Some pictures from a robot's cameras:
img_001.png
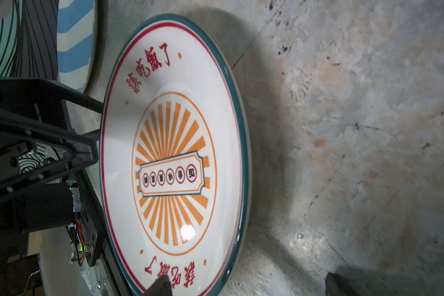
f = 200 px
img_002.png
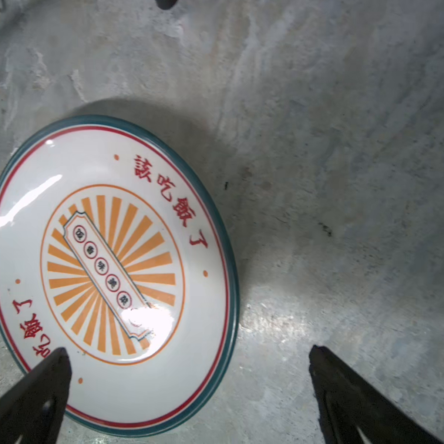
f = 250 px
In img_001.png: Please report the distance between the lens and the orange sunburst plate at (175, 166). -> 6.3in
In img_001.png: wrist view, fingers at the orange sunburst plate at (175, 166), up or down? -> up
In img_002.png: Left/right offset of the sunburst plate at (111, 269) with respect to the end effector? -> left: 2.2in
